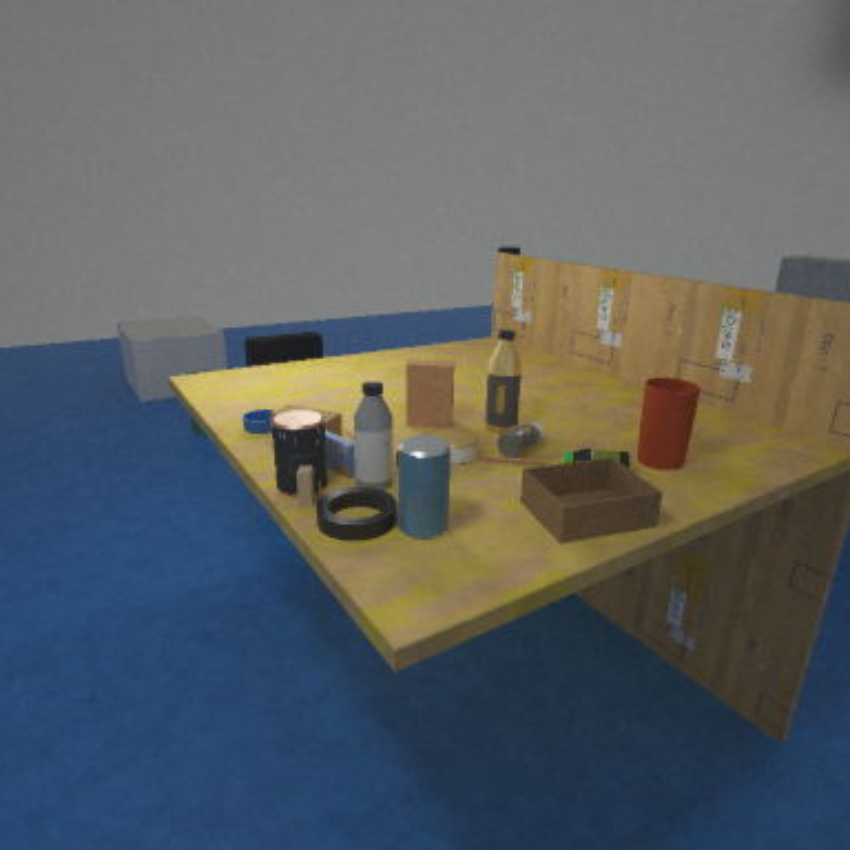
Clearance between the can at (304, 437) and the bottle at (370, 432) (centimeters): 4.2
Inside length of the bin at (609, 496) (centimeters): 14.4
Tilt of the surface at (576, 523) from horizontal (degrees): 90
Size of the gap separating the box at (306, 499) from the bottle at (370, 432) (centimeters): 7.1
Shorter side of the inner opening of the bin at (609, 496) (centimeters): 11.5
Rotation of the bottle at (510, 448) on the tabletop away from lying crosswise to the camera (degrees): 49
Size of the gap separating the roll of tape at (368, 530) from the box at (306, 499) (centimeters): 2.1
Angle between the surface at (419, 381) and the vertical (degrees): 0
